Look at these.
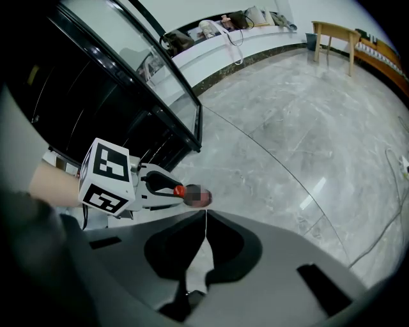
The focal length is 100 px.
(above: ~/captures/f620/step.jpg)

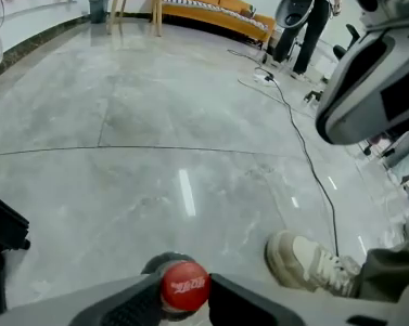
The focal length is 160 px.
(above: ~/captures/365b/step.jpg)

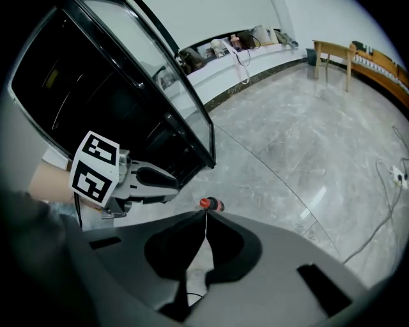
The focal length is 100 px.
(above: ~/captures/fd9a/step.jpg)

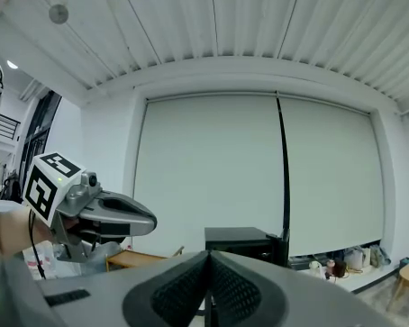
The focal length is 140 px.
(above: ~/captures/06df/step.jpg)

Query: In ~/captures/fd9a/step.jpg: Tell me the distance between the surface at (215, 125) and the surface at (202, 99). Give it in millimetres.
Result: 299
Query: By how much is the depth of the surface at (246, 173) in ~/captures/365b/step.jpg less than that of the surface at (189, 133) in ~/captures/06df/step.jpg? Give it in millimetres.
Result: 1196
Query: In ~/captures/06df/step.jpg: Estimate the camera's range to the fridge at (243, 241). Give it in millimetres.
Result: 587
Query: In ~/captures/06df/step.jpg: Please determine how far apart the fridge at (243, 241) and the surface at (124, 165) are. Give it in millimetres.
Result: 1429
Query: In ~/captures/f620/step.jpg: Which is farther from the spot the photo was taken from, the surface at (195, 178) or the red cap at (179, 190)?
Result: surface at (195, 178)
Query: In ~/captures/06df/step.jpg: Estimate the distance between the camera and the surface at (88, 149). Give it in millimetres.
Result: 1583
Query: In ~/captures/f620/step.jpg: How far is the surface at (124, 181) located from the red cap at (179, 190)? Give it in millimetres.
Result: 130
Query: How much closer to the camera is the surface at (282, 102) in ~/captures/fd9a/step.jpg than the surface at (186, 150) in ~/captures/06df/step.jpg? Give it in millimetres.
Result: 997
